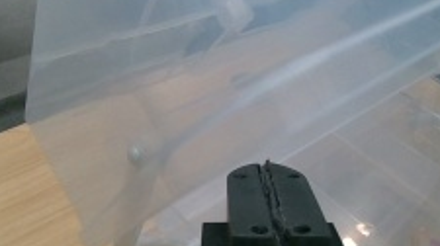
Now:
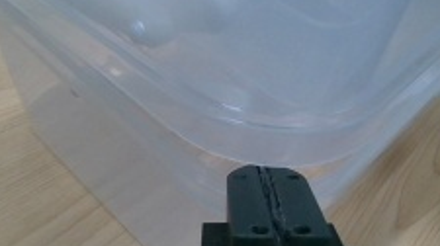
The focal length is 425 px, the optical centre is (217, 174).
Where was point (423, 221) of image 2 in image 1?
out of view
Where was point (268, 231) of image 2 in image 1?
on the gripper
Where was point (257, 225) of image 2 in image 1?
on the gripper
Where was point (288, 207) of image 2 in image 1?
on the gripper
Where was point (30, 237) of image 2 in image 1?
out of view
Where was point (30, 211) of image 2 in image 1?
out of view
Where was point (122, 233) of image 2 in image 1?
out of view
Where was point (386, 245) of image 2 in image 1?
out of view
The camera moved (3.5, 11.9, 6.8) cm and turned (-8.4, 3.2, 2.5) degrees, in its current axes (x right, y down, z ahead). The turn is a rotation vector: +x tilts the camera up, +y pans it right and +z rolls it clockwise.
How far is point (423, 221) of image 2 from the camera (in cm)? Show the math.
Match in image 1: out of view, so can't triangulate
Depth by eye: about 24.1 cm
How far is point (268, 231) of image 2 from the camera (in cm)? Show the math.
Match in image 1: it moves with the camera, so can't triangulate
Depth by eye: about 8.2 cm
